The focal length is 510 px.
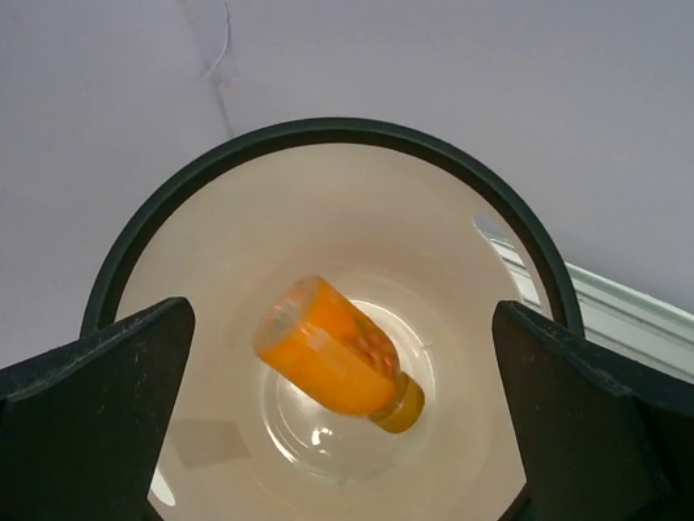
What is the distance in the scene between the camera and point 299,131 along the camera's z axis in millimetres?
227

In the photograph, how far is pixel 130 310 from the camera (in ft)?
0.703

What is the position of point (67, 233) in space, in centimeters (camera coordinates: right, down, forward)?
(-17.7, -1.7, 32.7)

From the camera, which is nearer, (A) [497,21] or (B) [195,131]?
(A) [497,21]

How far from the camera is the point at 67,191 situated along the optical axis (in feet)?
1.021

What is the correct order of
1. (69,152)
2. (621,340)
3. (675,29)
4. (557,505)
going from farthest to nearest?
(621,340)
(69,152)
(675,29)
(557,505)

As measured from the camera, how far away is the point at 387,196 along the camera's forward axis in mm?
255

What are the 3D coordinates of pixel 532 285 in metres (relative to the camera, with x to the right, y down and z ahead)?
(0.078, 0.010, 0.213)

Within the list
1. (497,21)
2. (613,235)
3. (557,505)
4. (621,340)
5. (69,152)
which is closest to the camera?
(557,505)

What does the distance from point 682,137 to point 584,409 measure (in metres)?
0.238

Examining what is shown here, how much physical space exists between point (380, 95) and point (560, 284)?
19.3cm

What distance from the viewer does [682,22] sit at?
0.210 metres

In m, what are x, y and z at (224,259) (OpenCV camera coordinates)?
(-0.063, -0.001, 0.264)

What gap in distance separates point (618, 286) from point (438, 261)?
0.245m

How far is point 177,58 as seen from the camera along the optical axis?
35.3cm

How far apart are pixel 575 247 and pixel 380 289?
19.8 cm

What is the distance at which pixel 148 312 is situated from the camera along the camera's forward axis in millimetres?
131

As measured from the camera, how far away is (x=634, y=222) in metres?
0.342

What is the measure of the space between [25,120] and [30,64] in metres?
0.029

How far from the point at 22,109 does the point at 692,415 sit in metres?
0.300

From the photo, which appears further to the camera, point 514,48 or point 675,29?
point 514,48

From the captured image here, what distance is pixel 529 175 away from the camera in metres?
0.345

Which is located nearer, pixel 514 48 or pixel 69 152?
pixel 514 48
